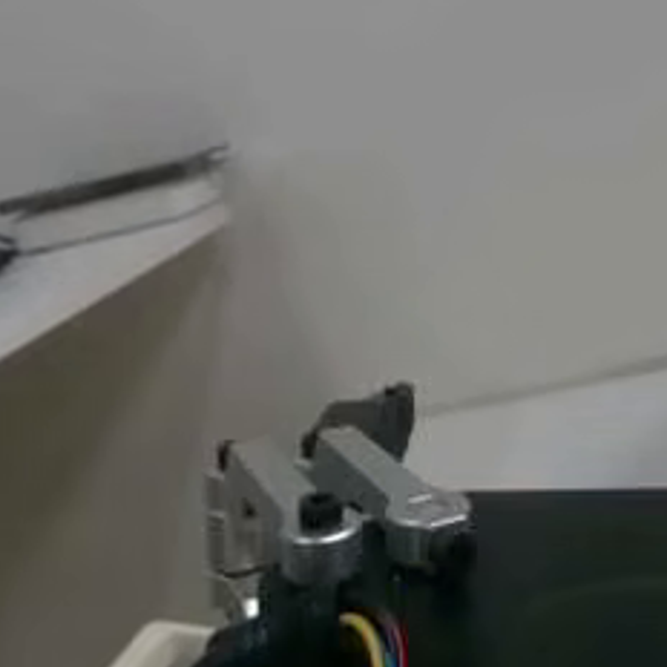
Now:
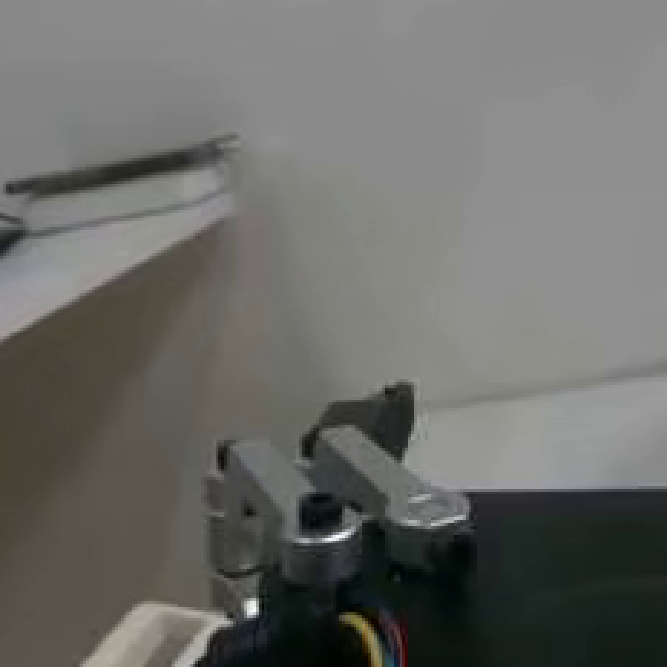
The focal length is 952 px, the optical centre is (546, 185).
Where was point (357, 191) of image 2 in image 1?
[352, 196]
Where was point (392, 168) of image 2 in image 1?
[386, 171]
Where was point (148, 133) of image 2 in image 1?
[137, 146]
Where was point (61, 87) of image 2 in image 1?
[48, 103]
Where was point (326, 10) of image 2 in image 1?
[313, 14]
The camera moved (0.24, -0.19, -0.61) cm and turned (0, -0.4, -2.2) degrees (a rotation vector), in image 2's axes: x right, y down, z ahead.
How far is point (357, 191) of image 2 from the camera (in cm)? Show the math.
Same point in image 1: (352, 196)
Lens distortion: small
Corrected for the turn = (352, 196) rotated by (0, 0.4, 2.2) degrees = (359, 189)
Parallax in x = 359 - 357 = 2 px, too small to triangulate
Depth by eye ≈ 73.8 cm
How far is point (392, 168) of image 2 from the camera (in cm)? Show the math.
Same point in image 1: (386, 171)
Lens distortion: small
Corrected for the turn = (386, 171) rotated by (0, 0.4, 2.2) degrees = (393, 165)
Parallax in y = 165 - 168 = -3 px, too small to triangulate
Depth by eye ≈ 73.2 cm
